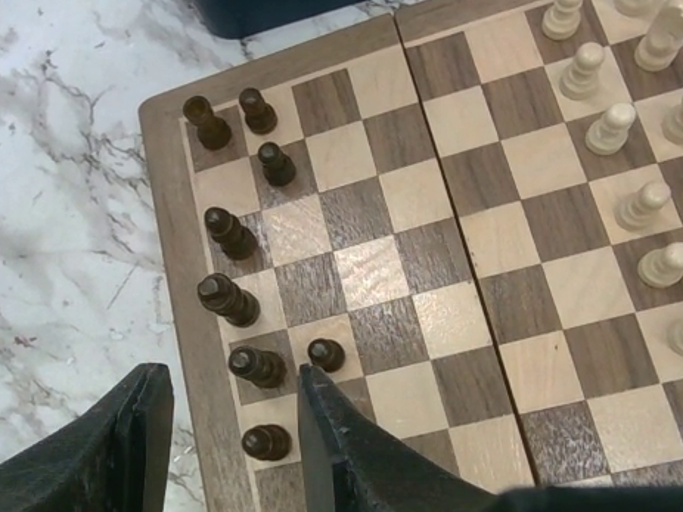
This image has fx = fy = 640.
I wonder if the board @ <511, 368> is further away from the camera than pixel <12, 503>. Return a boolean.
True
At what distance from the camera does pixel <227, 241> appear?
Roughly 29.4 cm
Could you estimate how far pixel <424, 160> is from the camera?
Roughly 31.7 cm
Tell me the distance from the viewpoint to pixel <440, 112>.
Roughly 32.2 cm
Please identify which of pixel <139, 388> and pixel <115, 348> is nearest the camera.
Pixel <139, 388>
What is the depth value of pixel <272, 397>?
Roughly 29.6 cm
Distance from pixel <424, 160> to the board @ <511, 368>?
Roughly 10.5 cm
